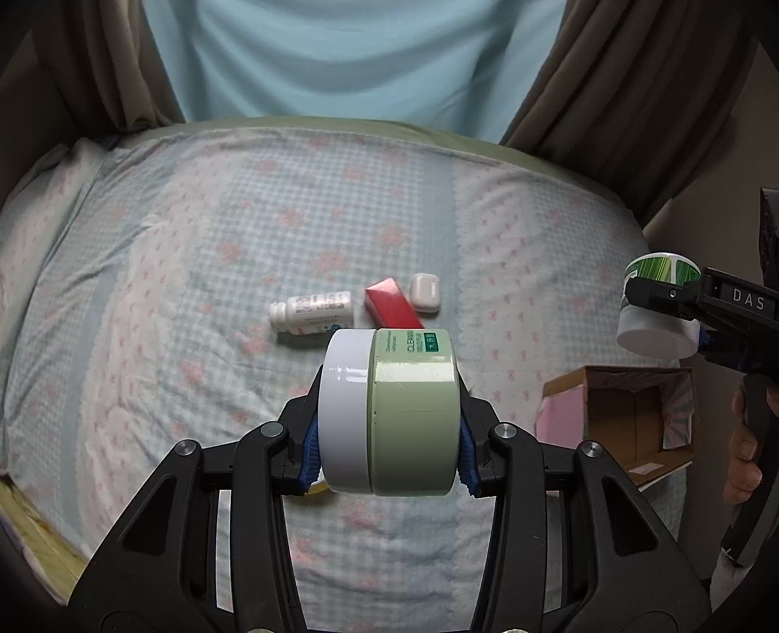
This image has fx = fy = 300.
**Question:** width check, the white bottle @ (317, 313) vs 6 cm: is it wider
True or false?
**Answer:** False

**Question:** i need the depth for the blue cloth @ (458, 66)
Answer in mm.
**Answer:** Approximately 653 mm

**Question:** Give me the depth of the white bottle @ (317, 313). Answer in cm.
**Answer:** Approximately 35.9 cm

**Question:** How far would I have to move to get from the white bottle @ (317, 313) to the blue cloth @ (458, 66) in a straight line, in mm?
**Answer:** Approximately 791 mm

